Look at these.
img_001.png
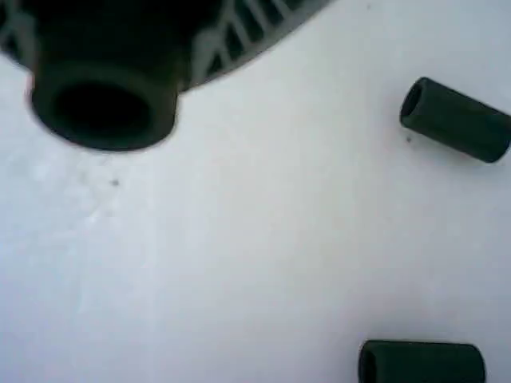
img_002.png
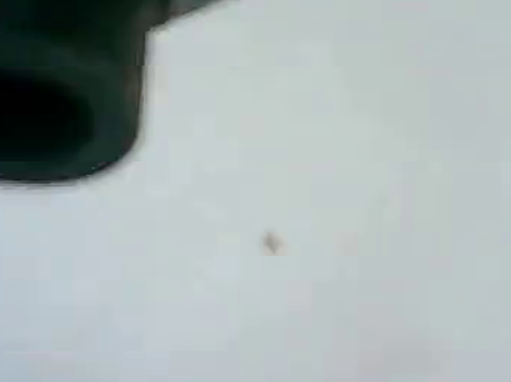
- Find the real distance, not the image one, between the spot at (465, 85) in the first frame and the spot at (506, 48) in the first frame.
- Approx. 3.3 cm.
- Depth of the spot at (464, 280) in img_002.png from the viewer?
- Approx. 20.8 cm.
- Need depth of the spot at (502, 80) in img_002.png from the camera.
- Approx. 18.0 cm.
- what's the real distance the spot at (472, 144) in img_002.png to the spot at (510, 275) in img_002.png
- Approx. 4.7 cm.
